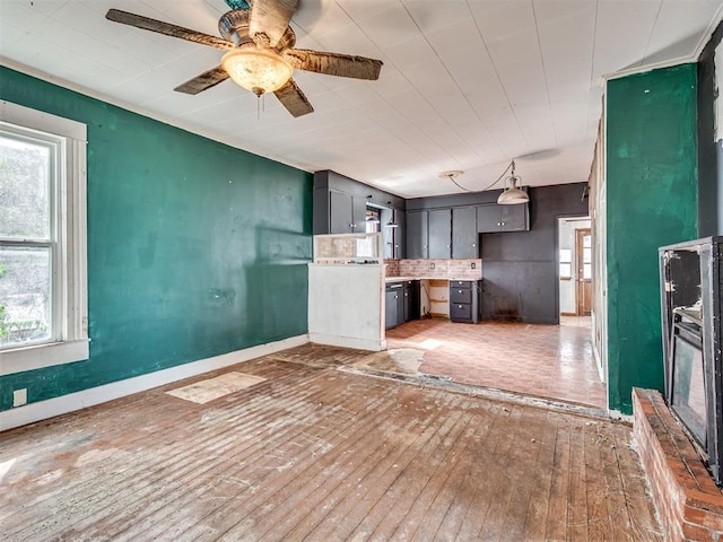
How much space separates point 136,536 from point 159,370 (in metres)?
2.26

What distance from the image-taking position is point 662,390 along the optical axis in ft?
8.69

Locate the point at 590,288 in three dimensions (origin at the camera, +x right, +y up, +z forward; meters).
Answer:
(5.37, -0.41, 8.38)

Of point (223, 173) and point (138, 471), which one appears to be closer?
point (138, 471)

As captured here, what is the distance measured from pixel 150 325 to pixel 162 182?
57.8 inches

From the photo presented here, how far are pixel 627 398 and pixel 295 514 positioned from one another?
8.46ft

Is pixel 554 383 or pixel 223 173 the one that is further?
pixel 223 173

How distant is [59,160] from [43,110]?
0.39m

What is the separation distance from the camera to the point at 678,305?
6.81 feet

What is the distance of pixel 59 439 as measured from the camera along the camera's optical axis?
2520 millimetres

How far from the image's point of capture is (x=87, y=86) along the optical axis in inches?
117

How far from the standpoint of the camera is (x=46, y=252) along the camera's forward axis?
2.91 meters

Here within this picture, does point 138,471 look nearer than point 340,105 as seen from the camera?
Yes

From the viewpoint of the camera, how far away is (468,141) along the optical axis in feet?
14.0

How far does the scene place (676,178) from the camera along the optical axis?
102 inches

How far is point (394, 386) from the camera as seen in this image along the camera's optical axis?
3580 millimetres

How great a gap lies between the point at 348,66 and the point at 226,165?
2.79 m

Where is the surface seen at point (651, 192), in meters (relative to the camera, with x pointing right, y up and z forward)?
(2.16, 0.58, 2.65)

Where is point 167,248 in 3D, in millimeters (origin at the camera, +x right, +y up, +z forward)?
(-2022, 230, 3723)

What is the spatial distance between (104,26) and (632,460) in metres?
4.25

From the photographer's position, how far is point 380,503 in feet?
6.08

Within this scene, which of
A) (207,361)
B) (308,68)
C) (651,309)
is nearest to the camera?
(308,68)

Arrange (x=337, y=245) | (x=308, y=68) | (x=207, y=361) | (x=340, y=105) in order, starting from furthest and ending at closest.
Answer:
1. (x=337, y=245)
2. (x=207, y=361)
3. (x=340, y=105)
4. (x=308, y=68)
